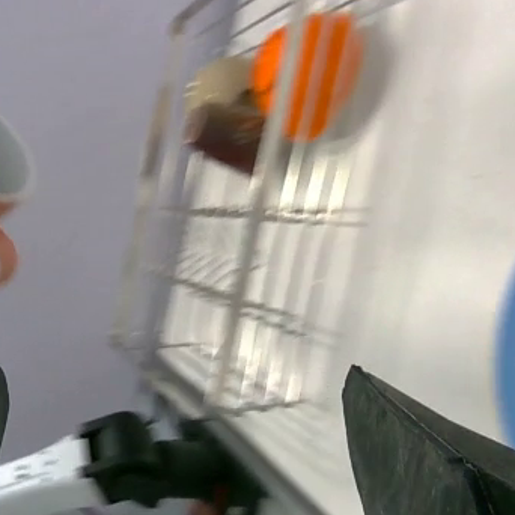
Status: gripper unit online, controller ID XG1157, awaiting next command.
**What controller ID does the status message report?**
The controller ID is XG1157.

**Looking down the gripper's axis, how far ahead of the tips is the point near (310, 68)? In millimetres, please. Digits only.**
388

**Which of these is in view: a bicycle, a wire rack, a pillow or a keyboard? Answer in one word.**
Rack

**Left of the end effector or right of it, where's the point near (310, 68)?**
right

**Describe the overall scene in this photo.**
A white wire rack stands on a pale surface, with a bright orange round item and some brown and beige items at its far end. Part of a blue object shows at the right edge, and a dark gripper finger reaches in from the lower right. A black and white piece of equipment is at the lower left, and the picture is somewhat blurry.

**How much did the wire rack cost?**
Can't tell from the photo.

